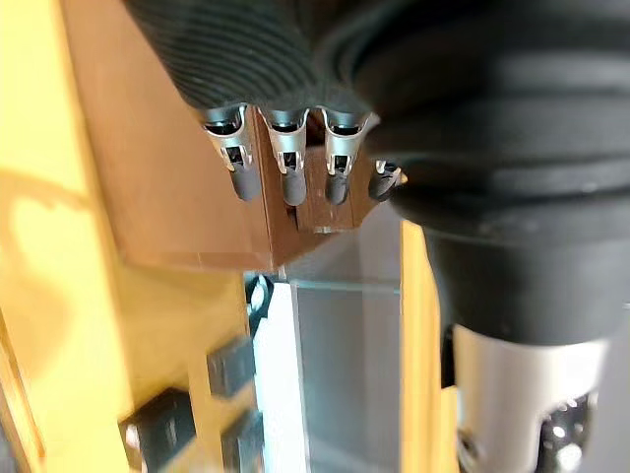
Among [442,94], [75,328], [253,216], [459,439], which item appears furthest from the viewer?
[75,328]

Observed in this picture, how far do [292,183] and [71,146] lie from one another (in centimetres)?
37.5

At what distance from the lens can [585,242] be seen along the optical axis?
0.044m

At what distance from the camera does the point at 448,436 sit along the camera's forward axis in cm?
14.4

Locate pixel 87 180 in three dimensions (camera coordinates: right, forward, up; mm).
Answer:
(-310, 392, 84)

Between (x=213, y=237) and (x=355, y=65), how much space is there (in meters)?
0.307

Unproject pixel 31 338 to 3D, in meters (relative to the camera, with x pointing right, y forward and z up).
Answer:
(-0.337, 0.340, -0.110)

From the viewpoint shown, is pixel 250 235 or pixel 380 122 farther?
pixel 250 235

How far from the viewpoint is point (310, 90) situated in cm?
8.4

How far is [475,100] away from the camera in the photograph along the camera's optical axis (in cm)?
4.4

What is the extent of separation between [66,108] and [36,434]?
1.304ft

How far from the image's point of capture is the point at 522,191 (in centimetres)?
4.5

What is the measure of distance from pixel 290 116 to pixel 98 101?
37.3cm

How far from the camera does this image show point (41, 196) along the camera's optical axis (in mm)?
351

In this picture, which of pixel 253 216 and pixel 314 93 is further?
pixel 253 216

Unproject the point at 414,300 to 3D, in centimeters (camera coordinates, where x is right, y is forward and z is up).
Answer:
(4.8, 15.2, -2.9)

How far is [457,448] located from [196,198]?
330 millimetres

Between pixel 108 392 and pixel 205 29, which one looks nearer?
pixel 205 29

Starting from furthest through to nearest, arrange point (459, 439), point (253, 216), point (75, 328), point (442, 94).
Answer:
point (75, 328), point (253, 216), point (459, 439), point (442, 94)

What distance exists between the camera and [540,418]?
0.180 feet

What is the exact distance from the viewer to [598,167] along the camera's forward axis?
43 millimetres

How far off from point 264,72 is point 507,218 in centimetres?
6.7

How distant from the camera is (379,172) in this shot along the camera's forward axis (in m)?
0.140
